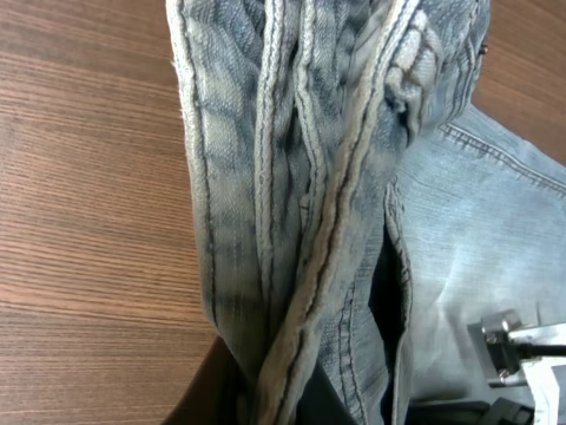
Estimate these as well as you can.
Is pixel (x=133, y=189) at a shallower depth than pixel (x=322, y=383)? (yes/no)
Answer: No
Pixel (x=89, y=61) is how far from the camera? Give it in cm.
Answer: 19.9
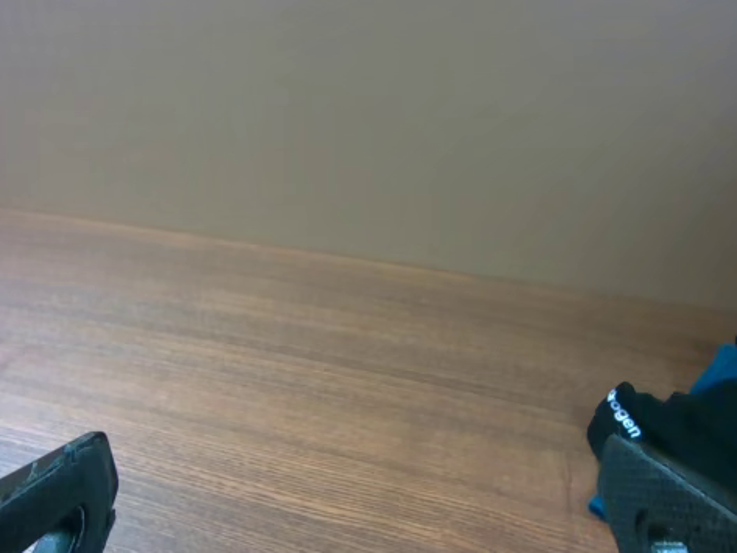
Is pixel (x=530, y=102) at a shallower depth than pixel (x=285, y=231)? (yes/no)
Answer: Yes
Pixel (x=128, y=345) is how far from the camera? Give it in cm.
Answer: 44.6
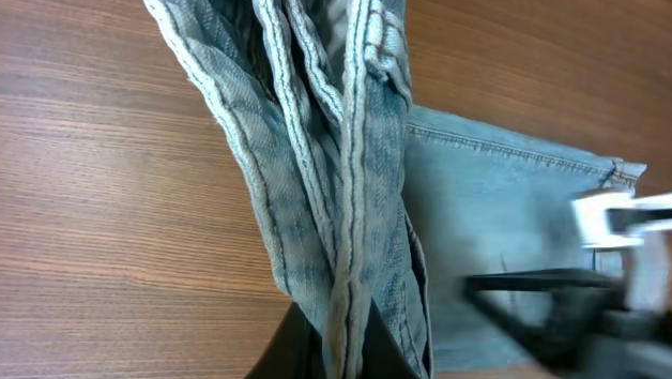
Is pixel (x=131, y=61) at a shallower depth than pixel (x=525, y=211)? (yes/no)
Answer: Yes
Pixel (x=104, y=200) is how far from the camera? Give it in cm.
Answer: 25.5
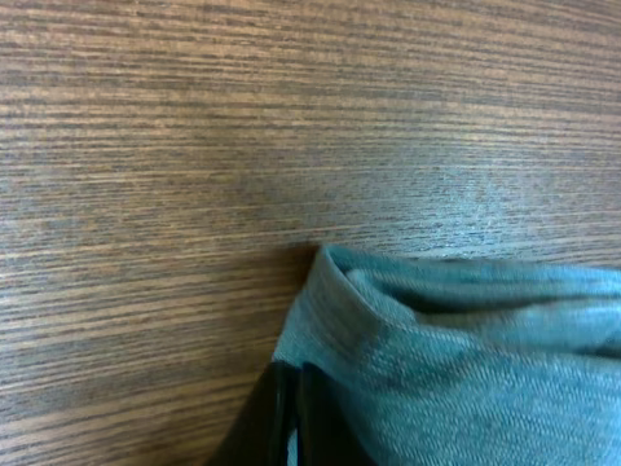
Is pixel (x=172, y=303) at a shallower depth than pixel (x=527, y=209)? (yes/no)
Answer: Yes
Pixel (x=456, y=74) is how far from the camera? Give it in cm.
Answer: 12.0
